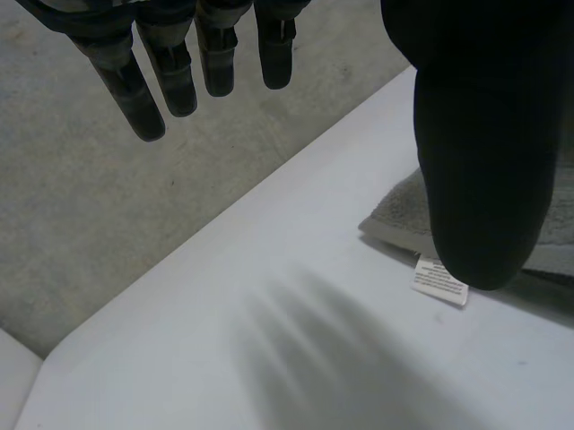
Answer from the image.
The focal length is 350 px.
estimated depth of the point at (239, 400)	253 millimetres
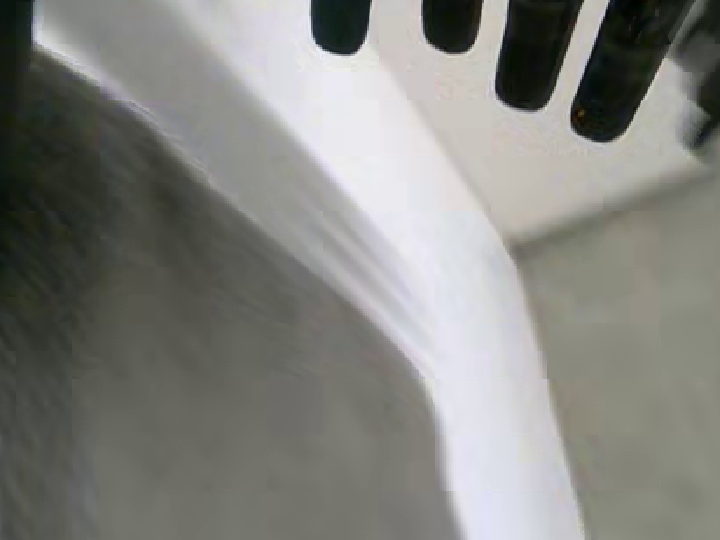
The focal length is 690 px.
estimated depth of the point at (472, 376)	525 millimetres
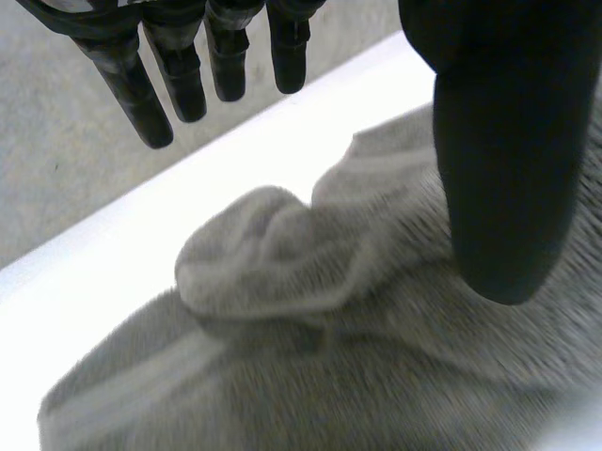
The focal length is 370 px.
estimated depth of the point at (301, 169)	459 millimetres
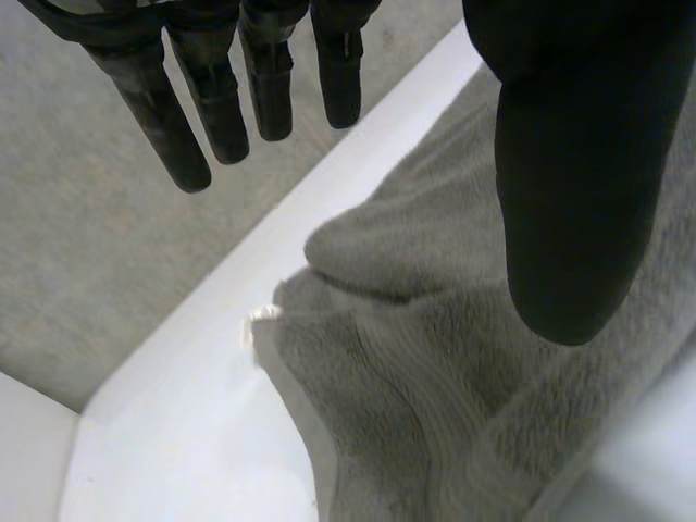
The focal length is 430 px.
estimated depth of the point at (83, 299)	619 millimetres
